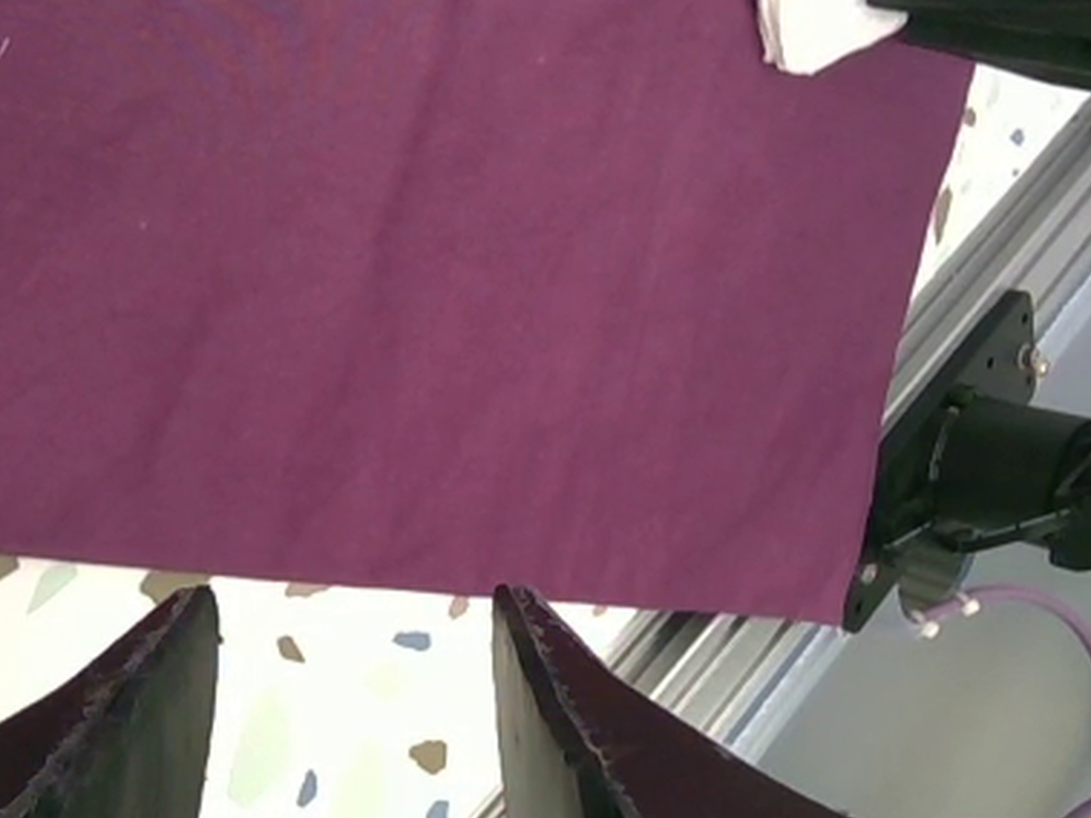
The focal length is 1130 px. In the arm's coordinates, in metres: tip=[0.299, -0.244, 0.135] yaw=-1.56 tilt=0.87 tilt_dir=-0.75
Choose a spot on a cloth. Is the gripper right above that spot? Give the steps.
Cloth: pixel (185, 142)
Spot straight below the gripper: (11, 415)
Gap right in the picture ≈ 0.044 m
Gap up in the picture ≈ 0.056 m
Picture right, in the arm's axes = (cos(yaw), sin(yaw)) = (cos(-1.56), sin(-1.56)) = (0.011, -1.000)
Picture up, in the arm's axes = (-sin(yaw), cos(yaw)) = (1.000, 0.011)
Move = gap right × picture right + gap up × picture up = 0.044 × (0.011, -1.000) + 0.056 × (1.000, 0.011) = (0.056, -0.043) m
Goal = tip + move = (0.299, -0.244) + (0.056, -0.043) = (0.355, -0.287) m
Length of the move = √(0.056² + (-0.043)²) = 0.071 m
Lined up (within 0.02 m)? 0.071 ≥ 0.02, so no
